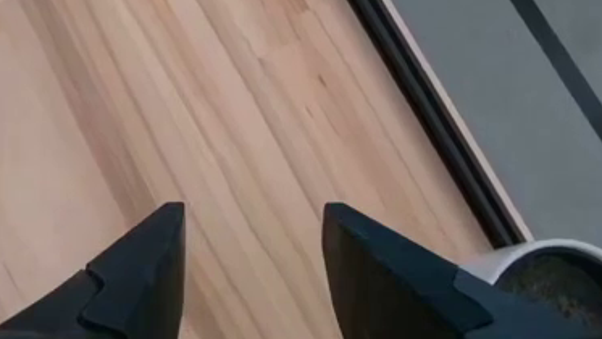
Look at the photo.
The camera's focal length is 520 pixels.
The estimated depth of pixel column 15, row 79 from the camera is 39.7 centimeters.
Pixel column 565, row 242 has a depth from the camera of 36.9 centimeters.
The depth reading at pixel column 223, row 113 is 44.9 centimeters.
